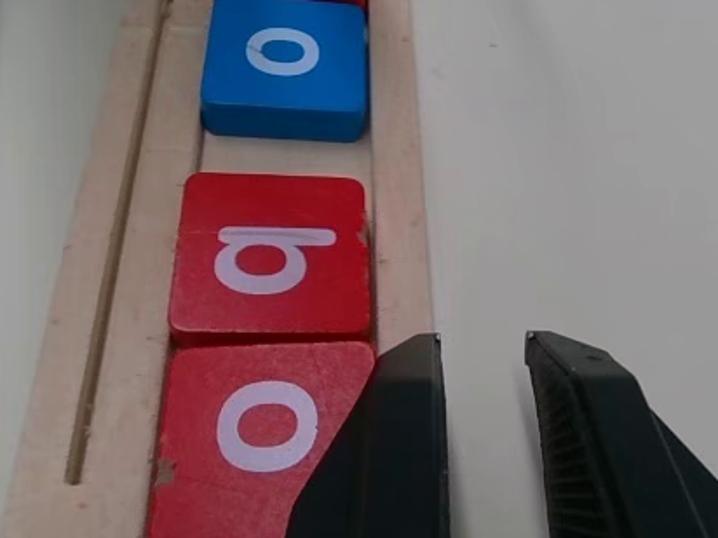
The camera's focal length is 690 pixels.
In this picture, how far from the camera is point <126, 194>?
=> 12.3cm
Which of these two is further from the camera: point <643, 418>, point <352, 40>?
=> point <352, 40>
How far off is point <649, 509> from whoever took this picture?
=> 6.2cm
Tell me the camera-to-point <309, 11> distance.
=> 13.8cm
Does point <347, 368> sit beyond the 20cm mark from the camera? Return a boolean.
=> false
